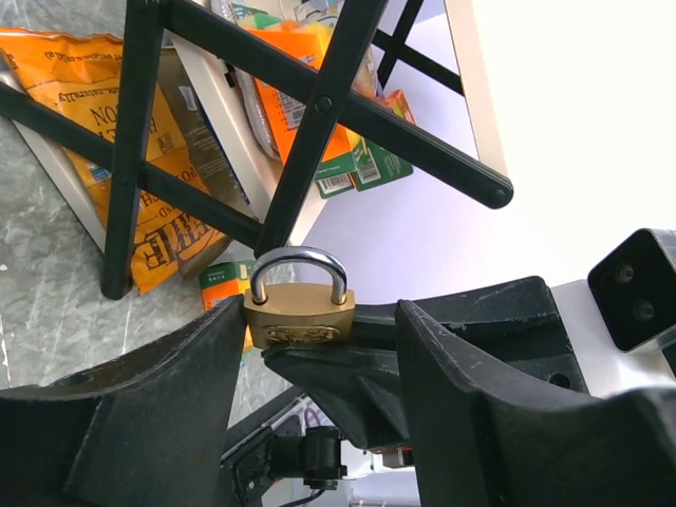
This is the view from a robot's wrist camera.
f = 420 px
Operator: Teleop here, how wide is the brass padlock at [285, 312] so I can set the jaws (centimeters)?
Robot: 3.4 cm
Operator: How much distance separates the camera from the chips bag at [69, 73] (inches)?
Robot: 16.1 in
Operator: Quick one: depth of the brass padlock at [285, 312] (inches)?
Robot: 5.3 in
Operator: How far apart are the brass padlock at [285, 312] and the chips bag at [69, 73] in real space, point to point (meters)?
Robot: 0.422 m
